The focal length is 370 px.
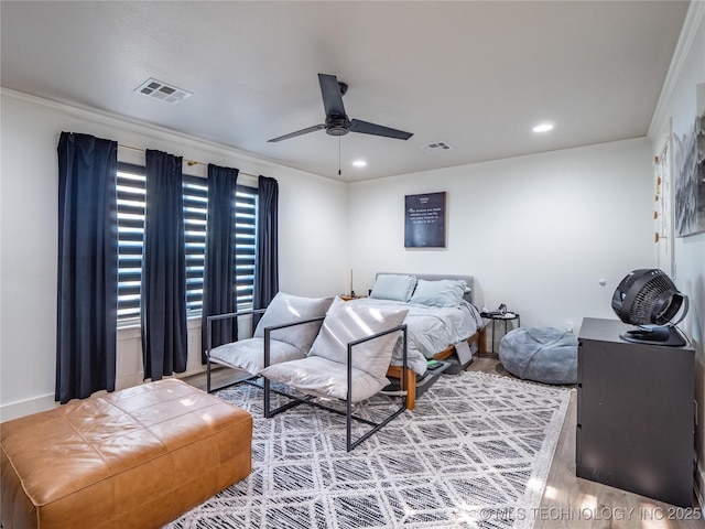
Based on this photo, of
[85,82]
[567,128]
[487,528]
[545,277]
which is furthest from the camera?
[545,277]

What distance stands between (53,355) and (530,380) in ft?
14.4

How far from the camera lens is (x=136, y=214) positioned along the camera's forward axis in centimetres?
349

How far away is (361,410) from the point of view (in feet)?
9.96

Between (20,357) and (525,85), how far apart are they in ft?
14.4

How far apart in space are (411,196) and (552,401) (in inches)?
130

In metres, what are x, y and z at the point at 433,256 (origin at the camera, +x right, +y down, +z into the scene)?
(1.19, -0.12, 5.37)

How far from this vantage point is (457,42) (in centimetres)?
217

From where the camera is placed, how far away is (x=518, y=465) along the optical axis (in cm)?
226

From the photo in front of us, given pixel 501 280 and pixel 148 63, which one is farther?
pixel 501 280

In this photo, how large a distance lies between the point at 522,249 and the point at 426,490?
346cm

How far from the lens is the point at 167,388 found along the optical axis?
8.01ft

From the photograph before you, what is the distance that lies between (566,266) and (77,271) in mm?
5001

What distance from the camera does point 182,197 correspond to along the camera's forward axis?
3.80 metres

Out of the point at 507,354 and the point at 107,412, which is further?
the point at 507,354

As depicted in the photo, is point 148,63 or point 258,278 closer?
point 148,63

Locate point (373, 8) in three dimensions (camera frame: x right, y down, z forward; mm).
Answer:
(110, -1307, 1870)

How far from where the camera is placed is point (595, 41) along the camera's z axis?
2168mm

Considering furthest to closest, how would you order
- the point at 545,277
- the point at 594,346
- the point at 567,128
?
the point at 545,277, the point at 567,128, the point at 594,346

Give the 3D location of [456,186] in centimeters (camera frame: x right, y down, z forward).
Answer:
(146, -109, 514)

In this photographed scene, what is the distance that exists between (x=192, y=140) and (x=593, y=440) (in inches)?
169

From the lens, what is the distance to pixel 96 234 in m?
3.19

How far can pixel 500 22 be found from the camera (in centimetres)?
198
